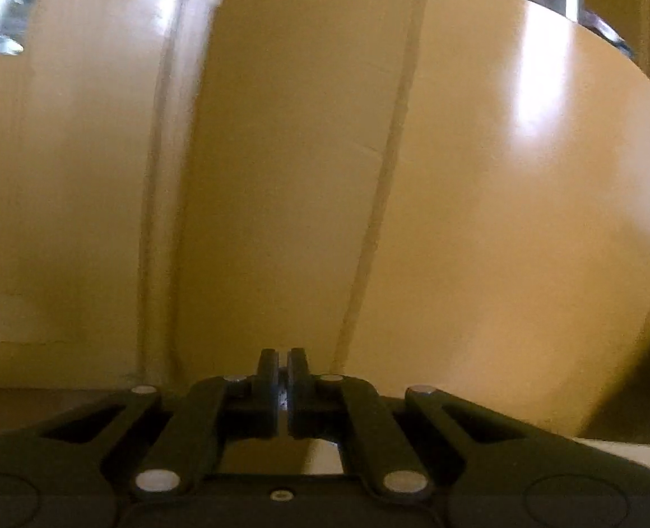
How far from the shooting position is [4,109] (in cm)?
51.3

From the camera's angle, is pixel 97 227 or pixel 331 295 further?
pixel 97 227

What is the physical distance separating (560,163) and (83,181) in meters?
0.75

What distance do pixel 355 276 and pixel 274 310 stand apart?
15.8 cm

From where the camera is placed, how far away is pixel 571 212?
1.658 ft

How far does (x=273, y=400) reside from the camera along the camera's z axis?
101mm

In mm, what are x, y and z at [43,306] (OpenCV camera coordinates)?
(-555, 87, 690)

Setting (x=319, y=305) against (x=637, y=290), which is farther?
(x=637, y=290)

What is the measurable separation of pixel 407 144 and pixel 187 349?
59.6 cm

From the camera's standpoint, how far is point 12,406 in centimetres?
71.6

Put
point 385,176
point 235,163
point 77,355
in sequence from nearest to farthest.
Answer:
1. point 385,176
2. point 235,163
3. point 77,355

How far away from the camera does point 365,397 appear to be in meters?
0.09

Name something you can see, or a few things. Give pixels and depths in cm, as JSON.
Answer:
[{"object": "wall", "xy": [447, 179], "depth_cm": 48.0}]

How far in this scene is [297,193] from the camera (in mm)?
557

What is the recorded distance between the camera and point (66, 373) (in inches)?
30.36

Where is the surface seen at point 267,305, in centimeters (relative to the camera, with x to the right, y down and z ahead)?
(-8.7, 6.2, 62.7)

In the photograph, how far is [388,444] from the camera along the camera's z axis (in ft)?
0.23

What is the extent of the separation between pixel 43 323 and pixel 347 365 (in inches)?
24.19
